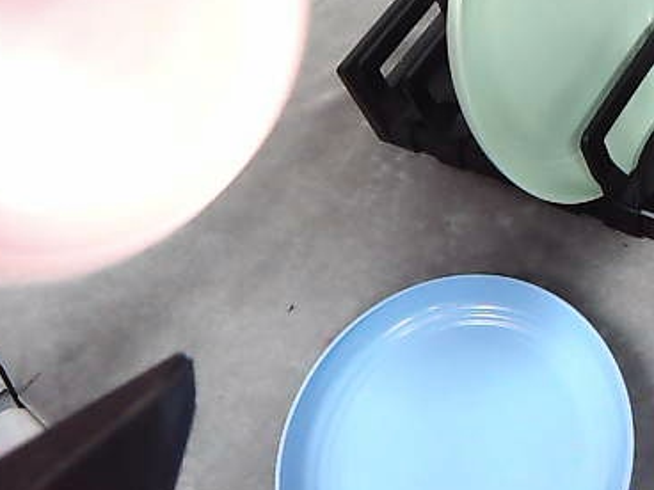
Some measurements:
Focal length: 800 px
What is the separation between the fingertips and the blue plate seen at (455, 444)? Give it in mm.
Close to 332 millimeters.
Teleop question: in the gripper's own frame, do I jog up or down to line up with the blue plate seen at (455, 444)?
Move the gripper down.
